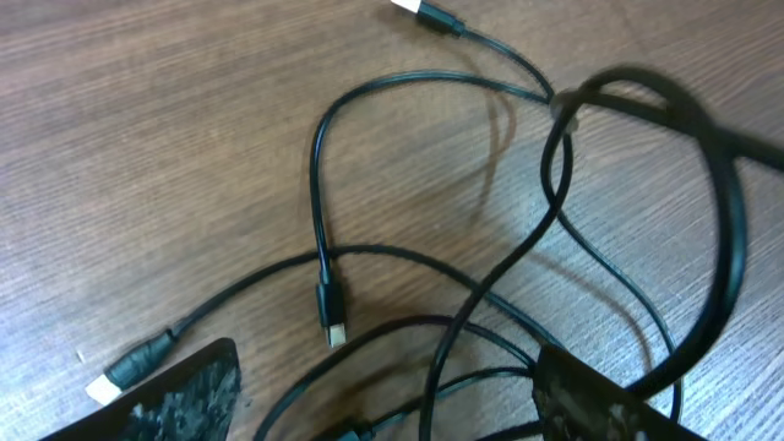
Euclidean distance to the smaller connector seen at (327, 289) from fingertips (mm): 56
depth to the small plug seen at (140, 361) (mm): 127
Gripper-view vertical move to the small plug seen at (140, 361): down
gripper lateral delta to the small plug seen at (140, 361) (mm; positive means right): -81
